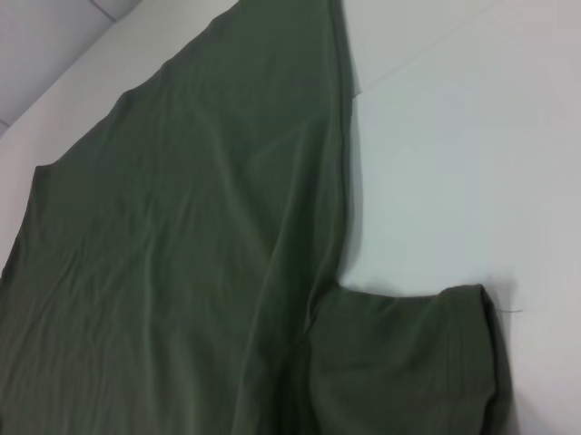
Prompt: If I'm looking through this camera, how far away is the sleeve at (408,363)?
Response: 0.244 meters

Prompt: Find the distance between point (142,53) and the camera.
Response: 0.785 meters

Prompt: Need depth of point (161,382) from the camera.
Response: 0.358 meters

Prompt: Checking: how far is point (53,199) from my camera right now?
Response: 0.714 meters

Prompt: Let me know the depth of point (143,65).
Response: 0.748 meters

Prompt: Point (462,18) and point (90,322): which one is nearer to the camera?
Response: point (462,18)

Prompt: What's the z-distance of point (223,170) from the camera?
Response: 0.449 meters

